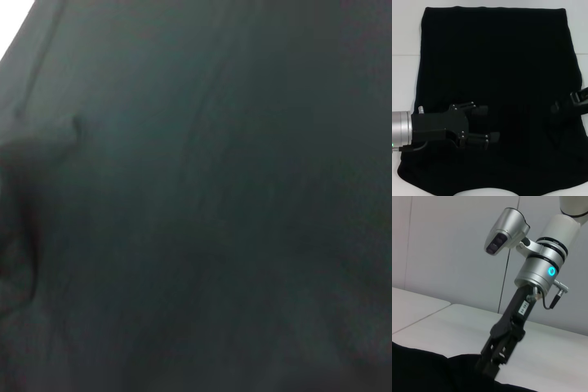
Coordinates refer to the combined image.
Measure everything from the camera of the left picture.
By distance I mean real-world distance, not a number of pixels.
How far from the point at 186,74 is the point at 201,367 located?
209 mm

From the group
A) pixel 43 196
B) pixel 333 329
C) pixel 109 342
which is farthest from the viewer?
pixel 43 196

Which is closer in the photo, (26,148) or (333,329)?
(333,329)

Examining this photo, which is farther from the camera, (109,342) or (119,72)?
(119,72)

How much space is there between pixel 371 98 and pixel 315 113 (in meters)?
0.034

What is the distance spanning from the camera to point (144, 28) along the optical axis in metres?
0.408

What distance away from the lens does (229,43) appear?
14.36 inches

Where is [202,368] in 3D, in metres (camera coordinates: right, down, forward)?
(0.003, 0.096, 0.276)

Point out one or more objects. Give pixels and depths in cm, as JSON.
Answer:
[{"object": "shirt", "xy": [248, 205], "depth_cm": 30.4}]

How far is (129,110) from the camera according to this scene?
1.233 ft

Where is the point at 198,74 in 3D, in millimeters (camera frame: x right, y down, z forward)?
(1, -90, 366)

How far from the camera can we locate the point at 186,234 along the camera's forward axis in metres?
0.313

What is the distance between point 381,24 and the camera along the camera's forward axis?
0.322 meters

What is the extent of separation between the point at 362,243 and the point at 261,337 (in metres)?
0.074

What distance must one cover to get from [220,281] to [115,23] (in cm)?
25.3

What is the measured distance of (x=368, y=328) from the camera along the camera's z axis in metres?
0.252

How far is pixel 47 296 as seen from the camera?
0.335 m

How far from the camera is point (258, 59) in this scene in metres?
0.349
